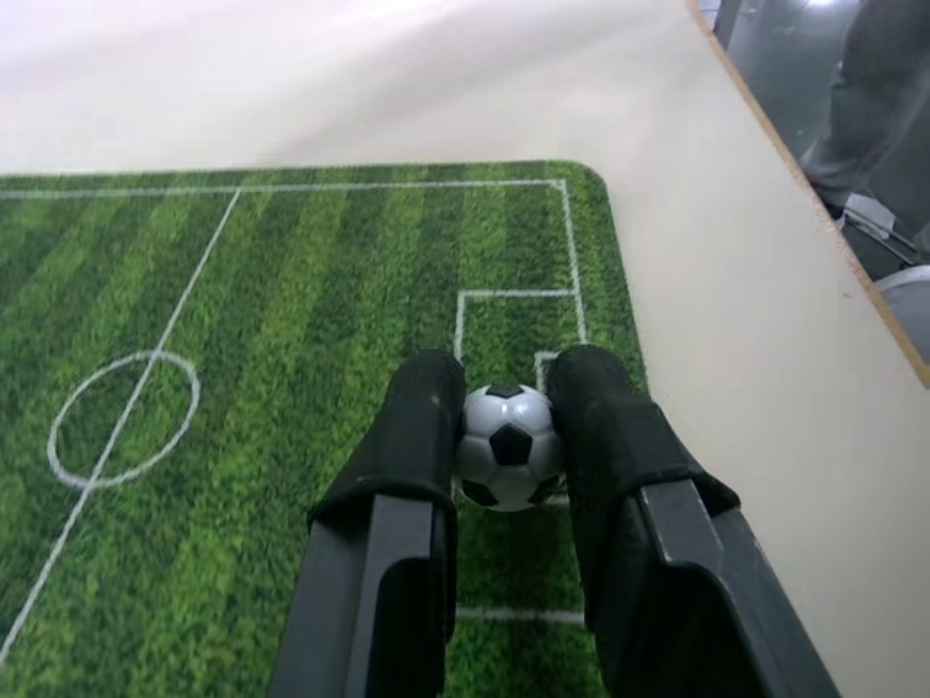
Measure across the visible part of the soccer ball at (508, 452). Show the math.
Real span ~ 2.1 cm
Endpoints: (508, 386), (508, 511)
Apparent span = 511 - 386 = 125 px
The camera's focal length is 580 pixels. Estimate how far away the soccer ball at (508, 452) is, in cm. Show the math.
Distance = focal length * real span / apparent span = 580 * 2.1 / 125 = 9.7 cm
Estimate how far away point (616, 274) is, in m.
0.148
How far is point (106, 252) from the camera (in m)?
0.179
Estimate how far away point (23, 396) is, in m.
0.140
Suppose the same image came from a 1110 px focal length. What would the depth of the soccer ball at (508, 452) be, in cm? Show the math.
Distance = focal length * real span / apparent span = 1110 * 2.1 / 125 = 18.6 cm
